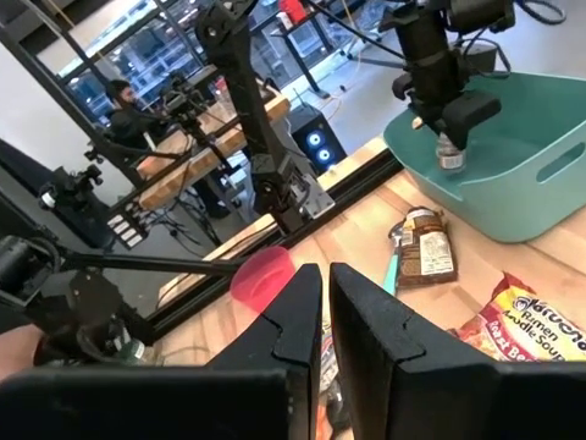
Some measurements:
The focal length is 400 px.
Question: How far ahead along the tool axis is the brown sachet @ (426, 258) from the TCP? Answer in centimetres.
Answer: Something like 37.6 cm.

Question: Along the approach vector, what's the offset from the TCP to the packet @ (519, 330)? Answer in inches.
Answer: That'd be 7.7 in.

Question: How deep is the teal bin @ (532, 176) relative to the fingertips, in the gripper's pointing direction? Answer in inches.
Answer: Estimated 12.3 in.

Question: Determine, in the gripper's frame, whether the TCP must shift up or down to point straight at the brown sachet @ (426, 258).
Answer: Move the gripper down.

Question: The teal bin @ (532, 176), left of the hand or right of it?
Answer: My answer: right.

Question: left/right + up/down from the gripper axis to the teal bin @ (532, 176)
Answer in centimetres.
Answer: Go 24.2 cm to the right and 5.0 cm down.

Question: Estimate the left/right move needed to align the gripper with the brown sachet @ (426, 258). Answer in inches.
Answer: Something like 6.4 in to the right.

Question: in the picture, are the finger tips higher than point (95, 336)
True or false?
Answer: True.

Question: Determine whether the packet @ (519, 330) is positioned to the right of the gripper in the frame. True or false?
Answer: true

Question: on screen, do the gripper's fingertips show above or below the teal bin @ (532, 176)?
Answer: In the shot, the gripper's fingertips are below the teal bin @ (532, 176).

